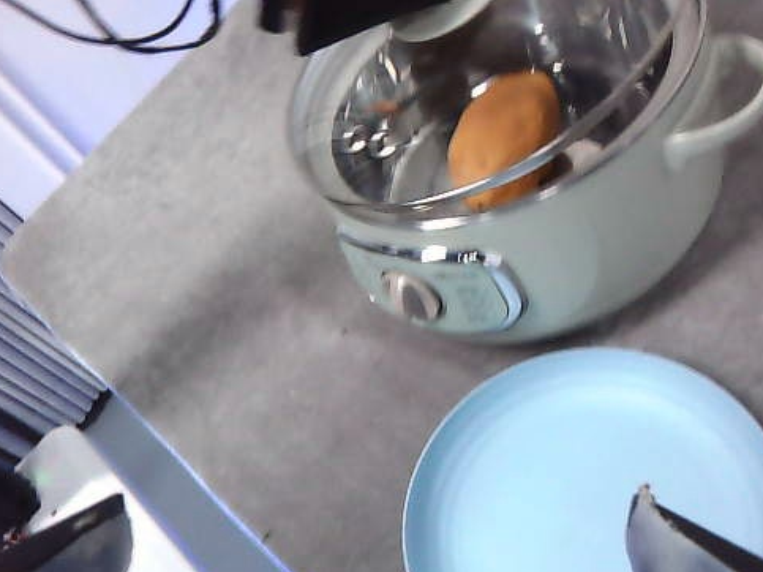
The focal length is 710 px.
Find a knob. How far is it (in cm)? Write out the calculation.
Pixel: (417, 302)
Endpoints: (383, 280), (438, 313)
Apparent size = sqrt((438 - 383)^2 + (313 - 280)^2) = 64 px
Physical size: about 3.8 cm
Depth = focal length * physical size / apparent size = 710 * 3.8 / 64 = 42.2 cm
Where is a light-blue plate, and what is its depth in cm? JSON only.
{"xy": [525, 479], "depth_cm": 42.0}
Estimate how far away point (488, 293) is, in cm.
39.4
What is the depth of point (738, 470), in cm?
37.1
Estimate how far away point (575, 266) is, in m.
0.388
